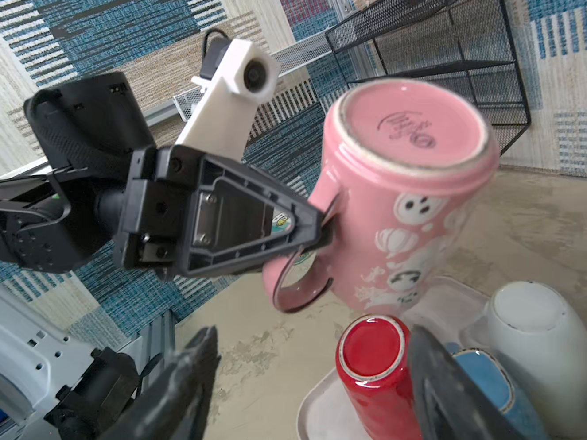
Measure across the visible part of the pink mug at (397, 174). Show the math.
Actual span ≈ 13.2 cm
Edge pixels: (345, 302), (434, 86)
Span in pixels = √((434 − 345)² + (302 − 86)²) = 234 px
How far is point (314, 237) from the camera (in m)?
0.14
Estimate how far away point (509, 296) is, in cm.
26.4
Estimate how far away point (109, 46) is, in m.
0.61
